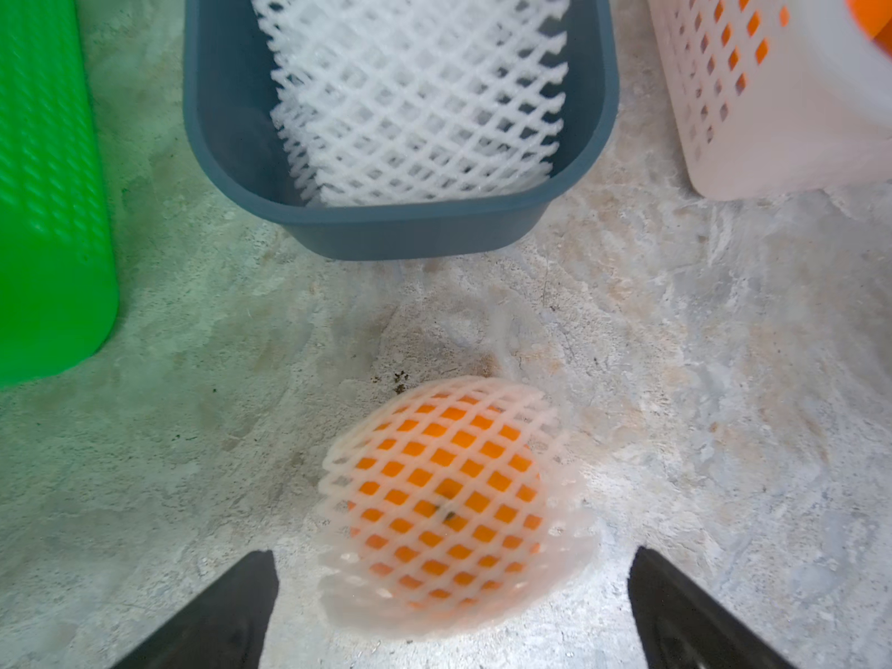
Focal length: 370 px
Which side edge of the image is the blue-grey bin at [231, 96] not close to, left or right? right
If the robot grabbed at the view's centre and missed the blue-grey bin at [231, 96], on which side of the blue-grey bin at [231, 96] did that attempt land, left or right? right
